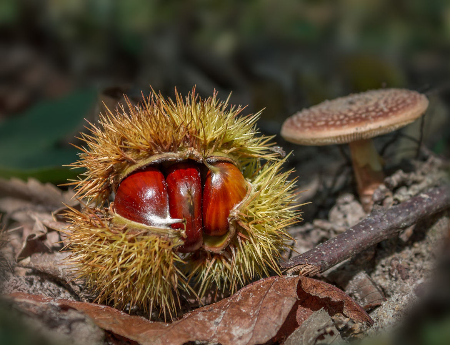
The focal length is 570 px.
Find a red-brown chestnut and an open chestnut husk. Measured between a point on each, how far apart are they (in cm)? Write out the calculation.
Red-brown chestnut: at (187, 202), depth ≈ 17.5 cm
Open chestnut husk: at (177, 203), depth ≈ 17.5 cm
Difference across the image ≈ 0.3 cm
Depth difference = 17.5 - 17.5 = 0.0 cm
Straight-line distance = sqrt(difference across the image^2 + depth difference^2) = sqrt(0.3^2 + 0.0^2) = 0.3 cm
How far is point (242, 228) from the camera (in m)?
0.182
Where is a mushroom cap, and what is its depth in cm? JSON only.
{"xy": [354, 116], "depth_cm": 22.1}
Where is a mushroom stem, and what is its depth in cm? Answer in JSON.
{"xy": [367, 170], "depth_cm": 23.9}
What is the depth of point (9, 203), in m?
0.248
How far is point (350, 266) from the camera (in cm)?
20.1
